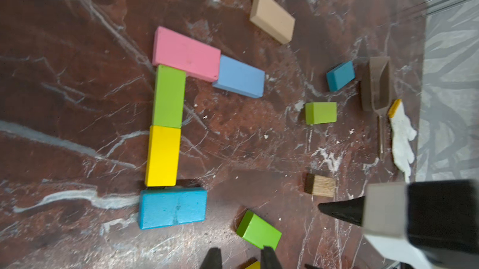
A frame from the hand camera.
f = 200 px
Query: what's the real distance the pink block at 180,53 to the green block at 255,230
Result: 19.8cm
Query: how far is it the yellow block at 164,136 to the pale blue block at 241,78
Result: 10.1cm
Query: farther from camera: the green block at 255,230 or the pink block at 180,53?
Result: the green block
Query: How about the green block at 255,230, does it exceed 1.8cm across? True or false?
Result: true
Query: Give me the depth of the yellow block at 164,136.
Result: 17.8cm
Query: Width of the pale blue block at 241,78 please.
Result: 3.2cm
